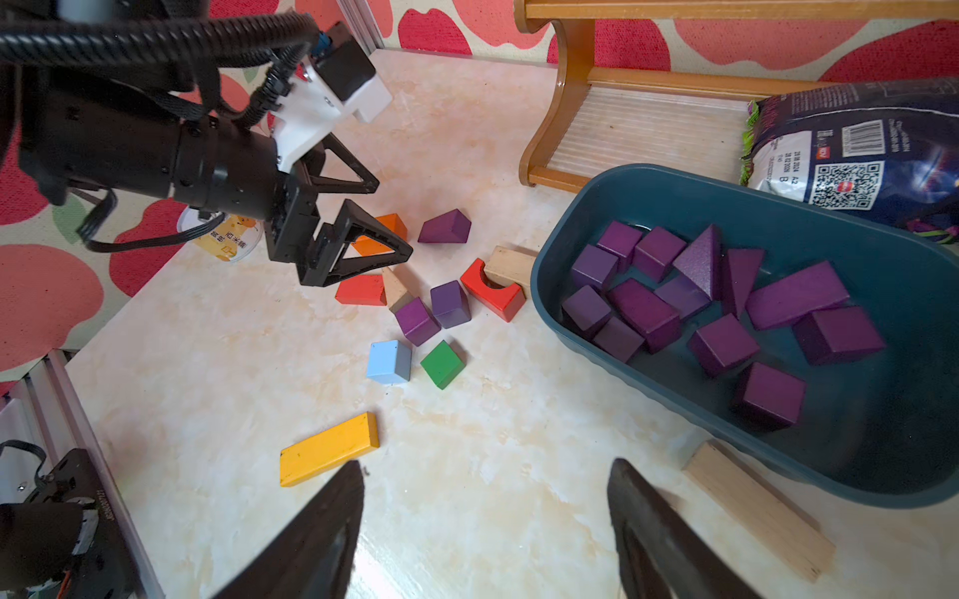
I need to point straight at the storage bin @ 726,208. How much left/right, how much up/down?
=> Roughly 0.193 m right and 0.021 m up.
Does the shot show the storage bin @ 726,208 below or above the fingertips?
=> The storage bin @ 726,208 appears above the fingertips in the shot.
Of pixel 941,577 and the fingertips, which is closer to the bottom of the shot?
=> Pixel 941,577 is nearer the bottom of the shot than the fingertips.
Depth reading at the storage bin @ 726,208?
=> About 0.268 m.
